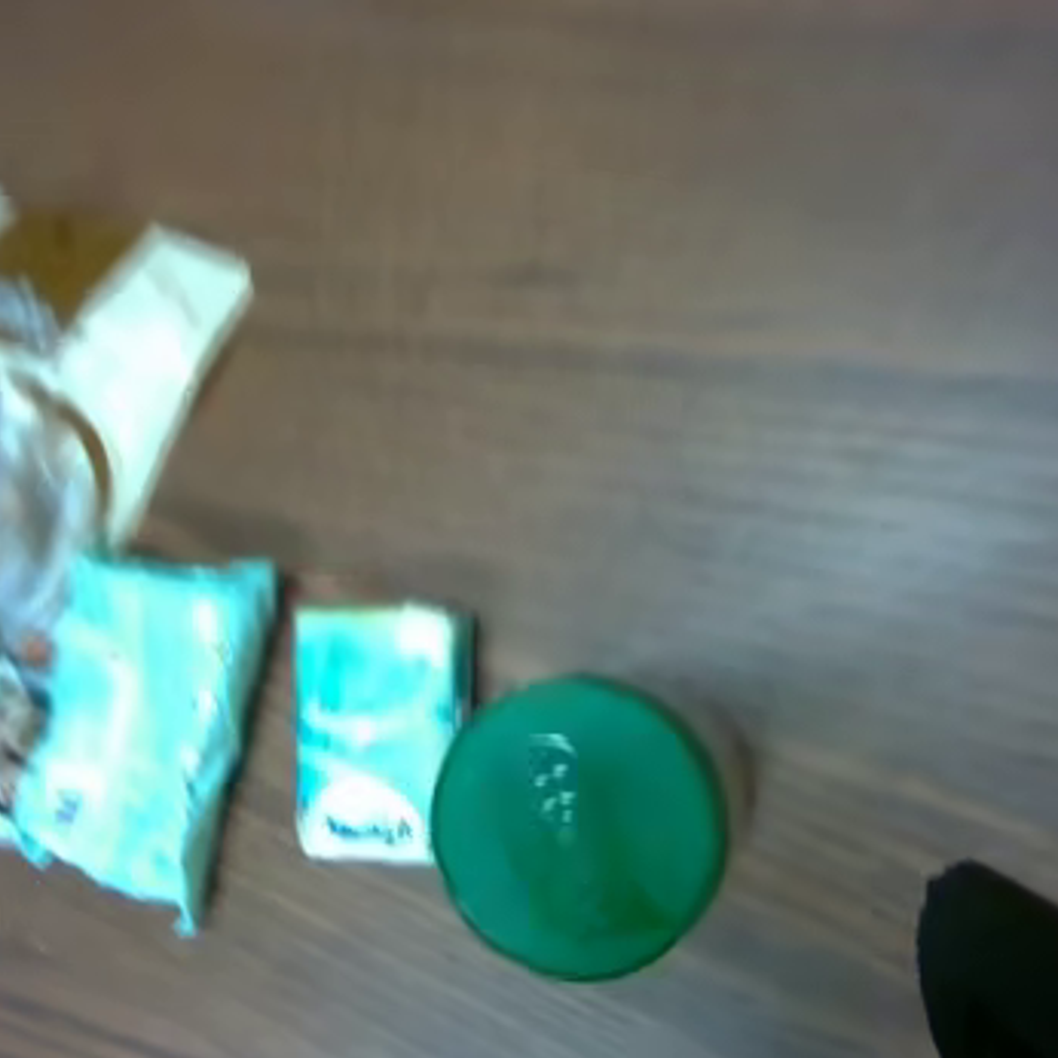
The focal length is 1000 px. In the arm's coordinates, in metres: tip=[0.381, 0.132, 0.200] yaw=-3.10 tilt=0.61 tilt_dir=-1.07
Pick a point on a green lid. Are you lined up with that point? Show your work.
Green lid: at (579, 799)
Going straight down, the gripper lands at: (645, 769)
Offset right in the picture ≈ -0.014 m
Offset up in the picture ≈ -0.006 m
Picture right, in the arm's axes = (cos(yaw), sin(yaw)) = (cos(-3.10), sin(-3.10)) = (-0.999, -0.042)
Picture up, in the arm's axes = (-sin(yaw), cos(yaw)) = (0.042, -0.999)
Move = offset right · picture right + offset up · picture up = -0.014 · (-0.999, -0.042) + (-0.006) · (0.042, -0.999) = (0.014, 0.007) m
Goal = tip + move = (0.381, 0.132) + (0.014, 0.007) = (0.395, 0.139) m
Length of the move = √(0.014² + 0.007²) = 0.016 m
Lined up (within 0.02 m)? 0.016 < 0.02, so yes
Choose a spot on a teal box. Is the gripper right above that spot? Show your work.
Teal box: at (380, 655)
Going straight down, the gripper lands at: (645, 769)
Offset right in the picture ≈ -0.086 m
Offset up in the picture ≈ 0.024 m
Picture right, in the arm's axes = (cos(yaw), sin(yaw)) = (cos(-3.10), sin(-3.10)) = (-0.999, -0.042)
Picture up, in the arm's axes = (-sin(yaw), cos(yaw)) = (0.042, -0.999)
Move = offset right · picture right + offset up · picture up = -0.086 · (-0.999, -0.042) + 0.024 · (0.042, -0.999) = (0.087, -0.020) m
Goal = tip + move = (0.381, 0.132) + (0.087, -0.020) = (0.468, 0.112) m
Length of the move = √(0.087² + (-0.020)²) = 0.089 m
Lined up (within 0.02 m)? 0.089 ≥ 0.02, so no
